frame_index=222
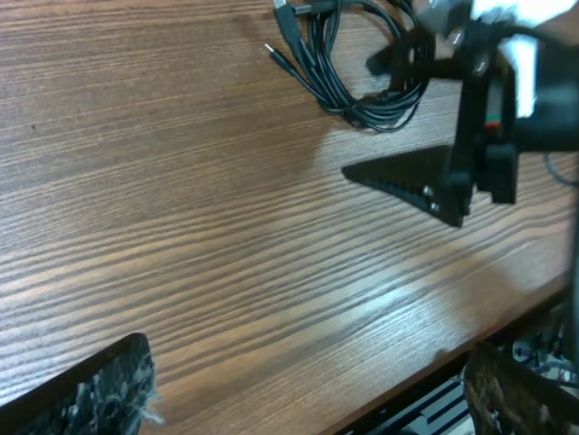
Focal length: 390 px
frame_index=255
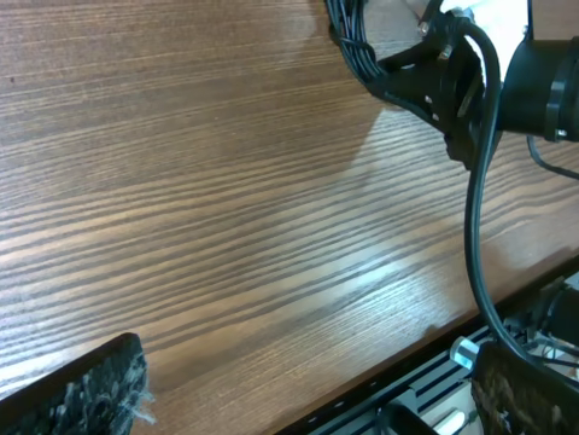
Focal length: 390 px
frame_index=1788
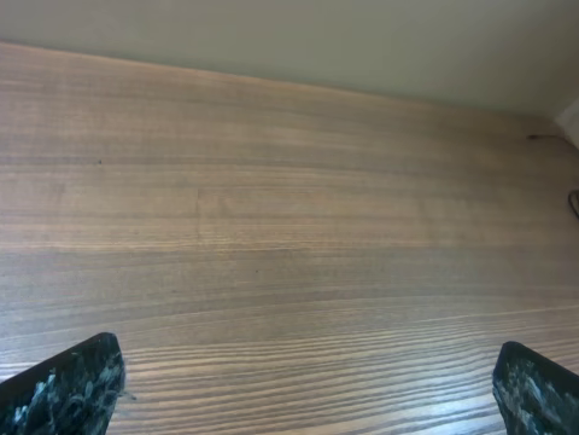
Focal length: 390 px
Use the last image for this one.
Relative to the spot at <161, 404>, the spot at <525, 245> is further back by 281 mm.
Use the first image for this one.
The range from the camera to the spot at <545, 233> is 447 mm.
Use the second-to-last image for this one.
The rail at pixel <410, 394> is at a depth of 370 mm.
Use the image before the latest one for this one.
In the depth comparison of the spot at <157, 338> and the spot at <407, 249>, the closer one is the spot at <157, 338>.
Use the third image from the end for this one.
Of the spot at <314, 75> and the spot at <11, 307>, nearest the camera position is the spot at <11, 307>.
